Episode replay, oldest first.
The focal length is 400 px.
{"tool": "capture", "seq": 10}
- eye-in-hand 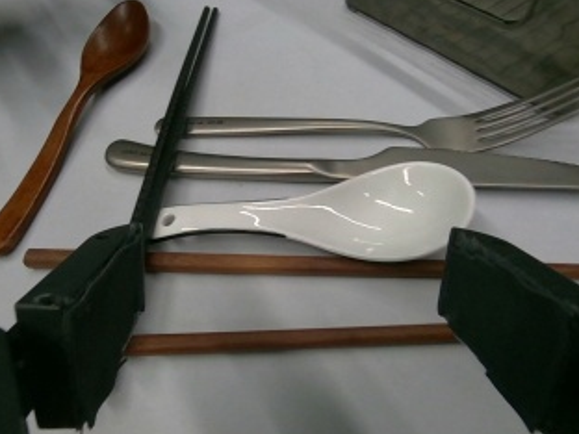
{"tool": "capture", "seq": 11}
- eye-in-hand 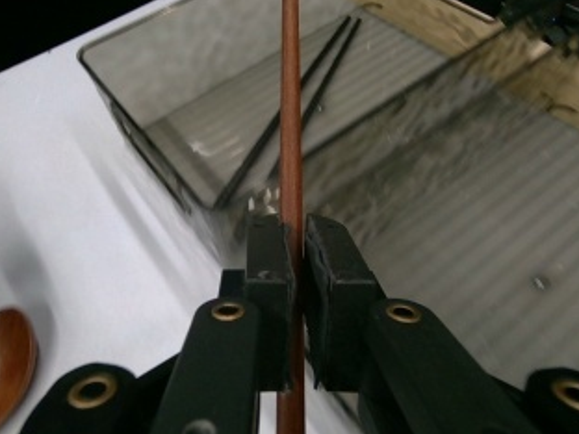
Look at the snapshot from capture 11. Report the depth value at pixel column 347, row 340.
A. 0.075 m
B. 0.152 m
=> A. 0.075 m
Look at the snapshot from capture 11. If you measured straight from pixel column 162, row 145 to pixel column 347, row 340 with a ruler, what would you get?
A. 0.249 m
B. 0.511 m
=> A. 0.249 m
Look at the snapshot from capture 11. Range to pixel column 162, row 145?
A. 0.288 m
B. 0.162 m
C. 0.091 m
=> A. 0.288 m
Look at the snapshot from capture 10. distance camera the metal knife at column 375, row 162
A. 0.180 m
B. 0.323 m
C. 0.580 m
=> A. 0.180 m
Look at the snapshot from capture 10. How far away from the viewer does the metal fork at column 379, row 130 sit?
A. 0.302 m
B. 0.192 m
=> B. 0.192 m
